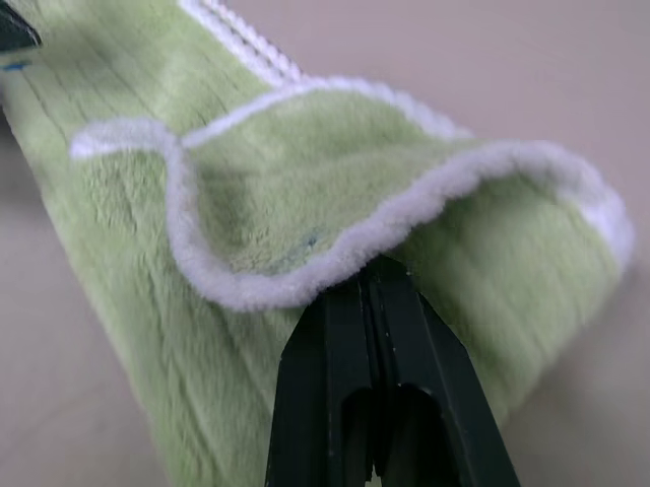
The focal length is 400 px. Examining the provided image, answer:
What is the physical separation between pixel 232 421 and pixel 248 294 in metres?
0.025

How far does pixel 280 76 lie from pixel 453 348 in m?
0.125

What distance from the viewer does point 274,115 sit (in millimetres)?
125

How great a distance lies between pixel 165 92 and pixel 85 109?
0.029m

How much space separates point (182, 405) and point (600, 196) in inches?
3.89

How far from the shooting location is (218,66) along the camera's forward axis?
0.157 meters

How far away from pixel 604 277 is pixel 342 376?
0.198 feet

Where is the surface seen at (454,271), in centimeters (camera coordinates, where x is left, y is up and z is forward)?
(-2.9, -0.6, 8.6)

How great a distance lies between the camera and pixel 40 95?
0.497 ft

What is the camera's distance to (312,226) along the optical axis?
0.091m

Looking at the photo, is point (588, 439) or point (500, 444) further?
point (588, 439)

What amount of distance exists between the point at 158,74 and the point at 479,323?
0.149 metres

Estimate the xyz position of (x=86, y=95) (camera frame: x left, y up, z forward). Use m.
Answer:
(0.089, 0.057, 0.152)

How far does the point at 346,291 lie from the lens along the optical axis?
0.226 feet

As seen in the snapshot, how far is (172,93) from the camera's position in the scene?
14.6 centimetres

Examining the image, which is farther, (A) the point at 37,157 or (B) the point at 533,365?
(A) the point at 37,157

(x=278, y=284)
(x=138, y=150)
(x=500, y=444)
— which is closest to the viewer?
(x=500, y=444)

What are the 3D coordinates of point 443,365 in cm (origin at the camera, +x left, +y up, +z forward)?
(-1.9, -1.9, 6.1)

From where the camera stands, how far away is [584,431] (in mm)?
85

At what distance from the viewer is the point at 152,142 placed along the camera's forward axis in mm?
121

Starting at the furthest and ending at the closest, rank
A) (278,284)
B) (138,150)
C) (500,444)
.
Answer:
1. (138,150)
2. (278,284)
3. (500,444)

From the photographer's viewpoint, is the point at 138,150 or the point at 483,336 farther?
the point at 138,150

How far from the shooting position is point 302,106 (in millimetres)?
124
